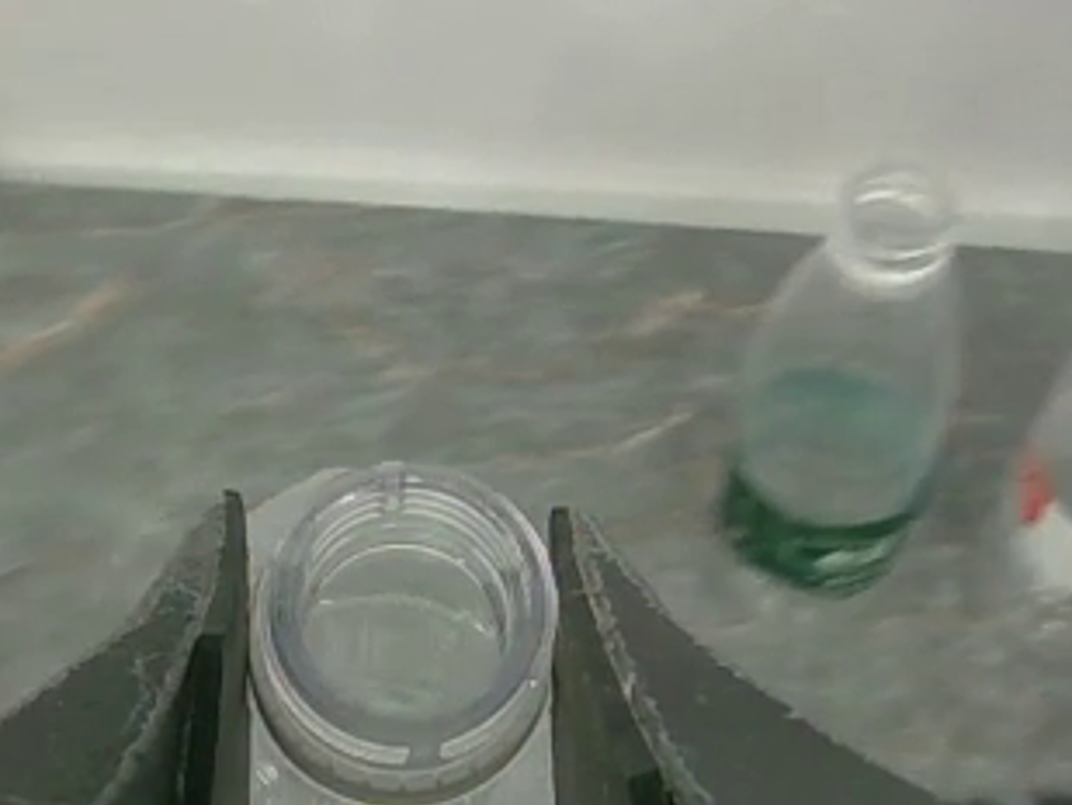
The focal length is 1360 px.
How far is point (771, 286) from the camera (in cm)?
62.7
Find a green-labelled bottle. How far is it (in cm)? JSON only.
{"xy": [848, 386], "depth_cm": 39.7}
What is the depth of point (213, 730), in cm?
8.8
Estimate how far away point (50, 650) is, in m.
0.557
